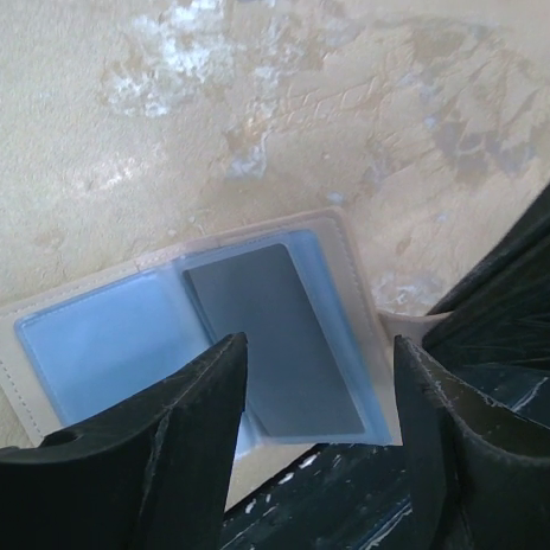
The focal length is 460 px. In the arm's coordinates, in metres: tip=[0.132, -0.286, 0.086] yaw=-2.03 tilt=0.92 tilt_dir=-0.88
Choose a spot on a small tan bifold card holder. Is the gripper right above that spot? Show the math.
Small tan bifold card holder: pixel (74, 349)
Going straight down, the gripper lands at: (281, 331)
Gap right in the image ≈ -0.071 m
Gap up in the image ≈ -0.007 m
Image right, in the arm's axes = (cos(yaw), sin(yaw)) = (cos(-2.03), sin(-2.03)) = (-0.443, -0.896)
Image up, in the arm's axes = (-sin(yaw), cos(yaw)) = (0.896, -0.443)
Move = gap right * image right + gap up * image up = -0.071 * (-0.443, -0.896) + (-0.007) * (0.896, -0.443) = (0.025, 0.067) m
Target = tip + move = (0.132, -0.286) + (0.025, 0.067) = (0.157, -0.219) m
Distance to move = sqrt(0.025^2 + 0.067^2) = 0.072 m
Lined up (within 0.02 m)? 0.072 >= 0.02, so no
